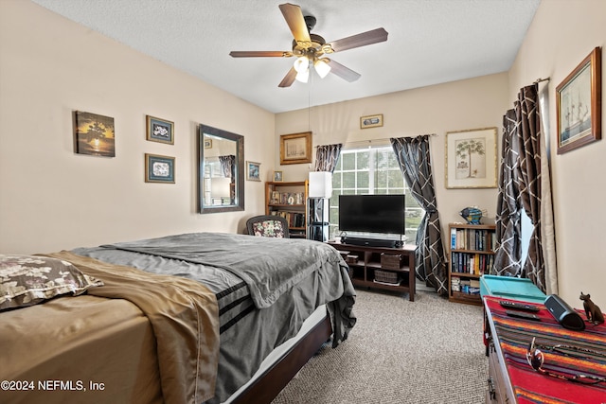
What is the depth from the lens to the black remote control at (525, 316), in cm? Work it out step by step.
Opposite edges: (505, 312), (540, 318)
Physical size across the view ~ 14.3 cm
Size in the image = sqrt((540 - 505)**2 + (318 - 312)**2) = 36 px
Focal length ~ 280 px
Distance = focal length * physical size / size in the image = 280 * 14.3 / 36 = 111.2 cm
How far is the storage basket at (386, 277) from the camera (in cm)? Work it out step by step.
Opposite edges: (374, 275), (399, 279)
Physical size across the view ~ 31.9 cm
Size in the image = sqrt((399 - 374)**2 + (279 - 275)**2) = 25 px
Distance = focal length * physical size / size in the image = 280 * 31.9 / 25 = 357.3 cm
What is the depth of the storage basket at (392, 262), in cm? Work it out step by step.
Opposite edges: (380, 260), (401, 260)
Physical size across the view ~ 27.2 cm
Size in the image = 401 - 380 = 21 px
Distance = focal length * physical size / size in the image = 280 * 27.2 / 21 = 362.7 cm
